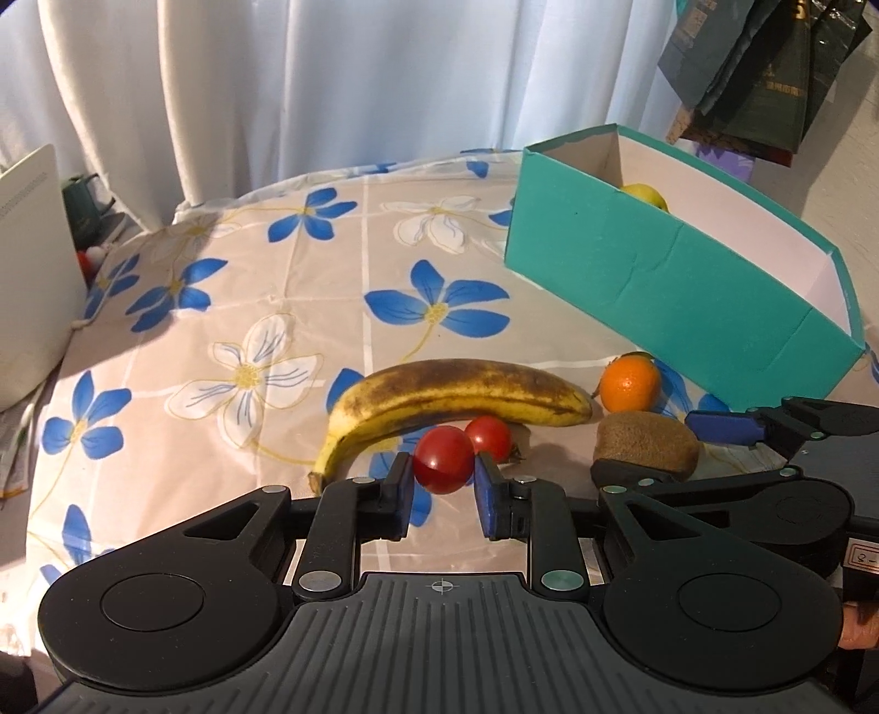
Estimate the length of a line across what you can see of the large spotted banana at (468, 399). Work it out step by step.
Physical span ≈ 13.9 cm
Endpoints: (326, 438), (555, 376)
Span in pixels = √((555 - 326)² + (438 - 376)²) = 237 px
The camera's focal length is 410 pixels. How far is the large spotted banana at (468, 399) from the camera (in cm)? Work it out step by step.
Depth = focal length × physical span / span in pixels = 410 × 13.9 / 237 = 24.0 cm
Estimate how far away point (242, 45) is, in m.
0.327
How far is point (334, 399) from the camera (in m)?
0.257
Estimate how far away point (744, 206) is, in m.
0.326
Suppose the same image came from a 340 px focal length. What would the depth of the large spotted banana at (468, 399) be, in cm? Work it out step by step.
Depth = focal length × physical span / span in pixels = 340 × 13.9 / 237 = 19.9 cm
